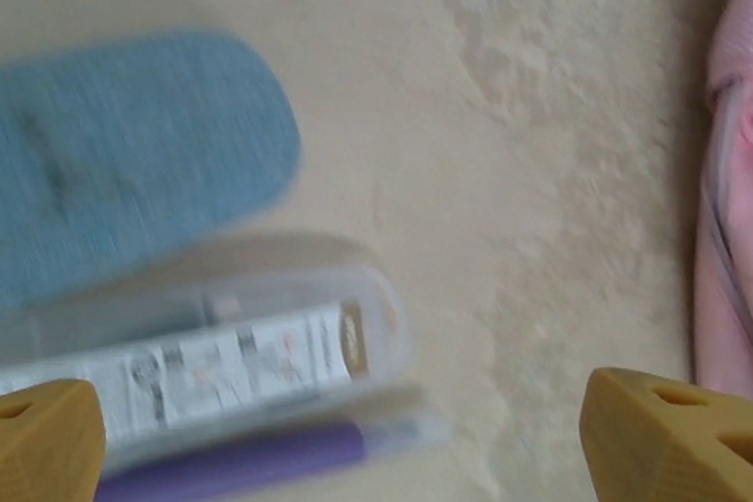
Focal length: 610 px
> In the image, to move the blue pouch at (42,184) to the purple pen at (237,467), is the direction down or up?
Down
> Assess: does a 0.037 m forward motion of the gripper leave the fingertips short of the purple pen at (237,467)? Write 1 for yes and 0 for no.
1
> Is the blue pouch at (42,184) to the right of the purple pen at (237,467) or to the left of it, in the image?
Left
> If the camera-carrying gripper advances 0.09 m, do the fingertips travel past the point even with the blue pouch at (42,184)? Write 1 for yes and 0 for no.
1
